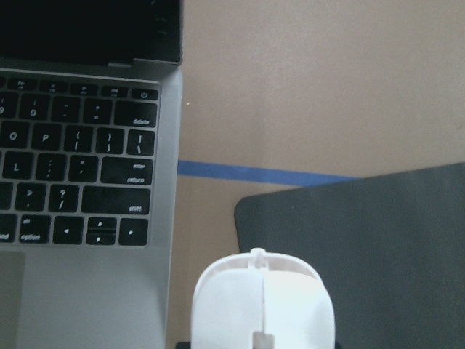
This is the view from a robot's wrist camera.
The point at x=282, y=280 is 3.7 inches above the table.
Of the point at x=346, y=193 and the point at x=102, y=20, the point at x=346, y=193 is lower.
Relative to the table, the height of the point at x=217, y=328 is 3.5 inches.
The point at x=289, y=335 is 3.8 inches above the table.
